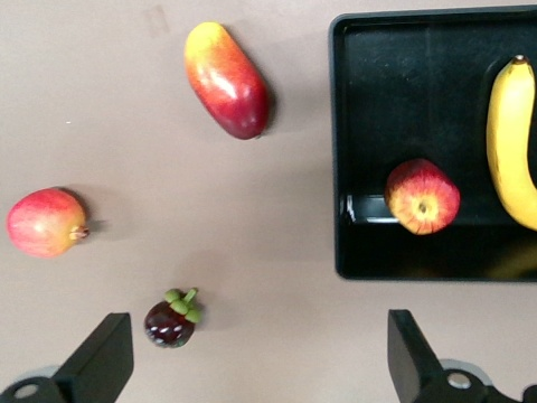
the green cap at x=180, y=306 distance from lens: 20.9 in
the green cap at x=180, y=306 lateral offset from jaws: left by 4.9 in
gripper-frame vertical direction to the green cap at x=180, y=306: down
